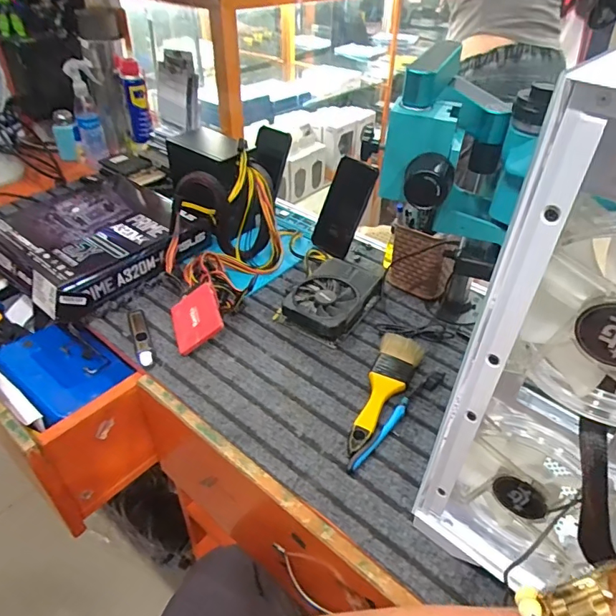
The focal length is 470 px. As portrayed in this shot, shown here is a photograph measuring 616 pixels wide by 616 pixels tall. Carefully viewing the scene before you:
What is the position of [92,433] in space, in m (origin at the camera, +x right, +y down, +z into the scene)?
(-0.278, 0.162, 0.608)

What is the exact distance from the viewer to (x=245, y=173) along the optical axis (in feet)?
2.52

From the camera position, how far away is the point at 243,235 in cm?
78.5

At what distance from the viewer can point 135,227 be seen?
2.555 feet

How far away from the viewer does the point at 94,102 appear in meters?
1.05

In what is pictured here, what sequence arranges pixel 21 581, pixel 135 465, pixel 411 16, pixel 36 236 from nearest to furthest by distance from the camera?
pixel 135 465 < pixel 36 236 < pixel 21 581 < pixel 411 16

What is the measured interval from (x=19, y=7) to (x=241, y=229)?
29.37 inches

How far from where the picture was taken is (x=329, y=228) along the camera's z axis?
0.86 meters

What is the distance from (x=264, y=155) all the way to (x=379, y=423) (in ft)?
1.73

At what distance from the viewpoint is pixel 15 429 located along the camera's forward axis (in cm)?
54.3

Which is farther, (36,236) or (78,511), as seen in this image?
(36,236)

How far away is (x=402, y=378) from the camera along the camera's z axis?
1.973 feet

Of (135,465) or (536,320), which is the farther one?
(135,465)

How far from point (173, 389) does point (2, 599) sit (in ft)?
3.12

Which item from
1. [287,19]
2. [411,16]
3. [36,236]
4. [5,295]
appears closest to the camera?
[36,236]

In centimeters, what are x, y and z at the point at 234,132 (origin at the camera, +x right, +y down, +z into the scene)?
(-15.5, -37.0, 99.5)

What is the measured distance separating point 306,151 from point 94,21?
1.908 feet

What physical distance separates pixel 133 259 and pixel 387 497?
0.50 meters

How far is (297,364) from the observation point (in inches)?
24.85

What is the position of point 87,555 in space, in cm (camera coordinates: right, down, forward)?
(-54.2, 60.7, 115.5)

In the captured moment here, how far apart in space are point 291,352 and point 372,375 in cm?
11.9

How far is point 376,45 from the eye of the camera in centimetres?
193.0

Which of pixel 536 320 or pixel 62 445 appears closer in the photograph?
pixel 536 320
